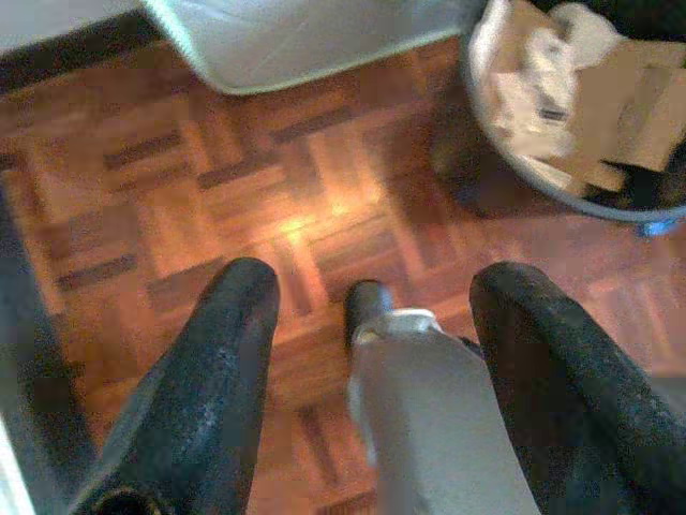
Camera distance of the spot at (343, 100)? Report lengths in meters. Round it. Approximately 0.63 m.
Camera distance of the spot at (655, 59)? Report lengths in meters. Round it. Approximately 0.45 m.
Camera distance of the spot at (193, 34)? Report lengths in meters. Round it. Approximately 0.44 m.
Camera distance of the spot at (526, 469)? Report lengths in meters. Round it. Approximately 0.08 m.
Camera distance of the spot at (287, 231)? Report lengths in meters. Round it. Approximately 0.63 m.
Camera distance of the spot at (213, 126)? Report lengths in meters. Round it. Approximately 0.63 m.
